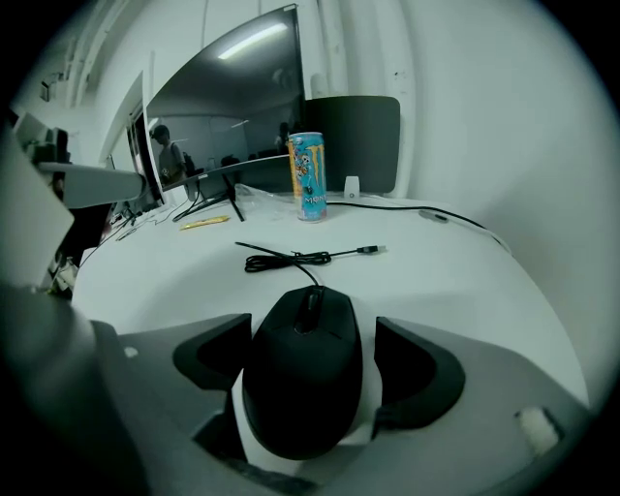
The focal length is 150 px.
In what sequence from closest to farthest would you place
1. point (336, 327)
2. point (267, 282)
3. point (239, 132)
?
point (336, 327), point (267, 282), point (239, 132)

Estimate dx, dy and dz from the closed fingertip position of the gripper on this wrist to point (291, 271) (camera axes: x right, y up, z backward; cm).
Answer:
(-1.6, 2.4, -5.5)

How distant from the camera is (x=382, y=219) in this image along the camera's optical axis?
258mm

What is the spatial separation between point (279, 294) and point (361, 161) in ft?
1.142

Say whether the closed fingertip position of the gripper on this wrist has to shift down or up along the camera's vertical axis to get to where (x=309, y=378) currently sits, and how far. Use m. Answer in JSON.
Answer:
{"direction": "down", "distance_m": 0.021}

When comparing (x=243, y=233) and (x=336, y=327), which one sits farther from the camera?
(x=243, y=233)

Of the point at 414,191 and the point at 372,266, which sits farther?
the point at 414,191

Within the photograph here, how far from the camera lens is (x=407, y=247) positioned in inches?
7.17

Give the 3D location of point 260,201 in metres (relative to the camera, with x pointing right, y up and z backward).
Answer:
(-0.140, 0.123, -0.380)

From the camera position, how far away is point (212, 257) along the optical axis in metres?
0.196

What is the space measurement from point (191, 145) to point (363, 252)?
495 mm

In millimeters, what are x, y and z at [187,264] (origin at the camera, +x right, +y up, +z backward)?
(-189, -29, -184)

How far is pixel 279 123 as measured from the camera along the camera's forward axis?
0.225 meters

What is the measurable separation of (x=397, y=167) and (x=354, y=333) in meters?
0.386

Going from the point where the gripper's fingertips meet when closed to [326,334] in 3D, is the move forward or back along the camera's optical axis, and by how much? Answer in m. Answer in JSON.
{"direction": "back", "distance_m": 0.020}

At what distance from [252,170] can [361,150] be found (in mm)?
306

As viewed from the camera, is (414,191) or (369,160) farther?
(414,191)

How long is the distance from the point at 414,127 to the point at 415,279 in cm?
38.9

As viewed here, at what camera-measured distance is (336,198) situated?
0.372m

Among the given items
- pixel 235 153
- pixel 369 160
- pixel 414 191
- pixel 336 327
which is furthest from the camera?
pixel 414 191

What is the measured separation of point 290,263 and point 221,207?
368mm

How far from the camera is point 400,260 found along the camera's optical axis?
0.535 ft

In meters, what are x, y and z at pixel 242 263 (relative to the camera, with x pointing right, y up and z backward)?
(-0.090, -0.023, -0.180)

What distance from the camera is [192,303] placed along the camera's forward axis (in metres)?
0.126

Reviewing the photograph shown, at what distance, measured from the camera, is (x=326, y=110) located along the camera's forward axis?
0.269 meters

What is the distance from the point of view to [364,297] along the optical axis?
0.126 meters

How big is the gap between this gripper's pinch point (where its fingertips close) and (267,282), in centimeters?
6.0
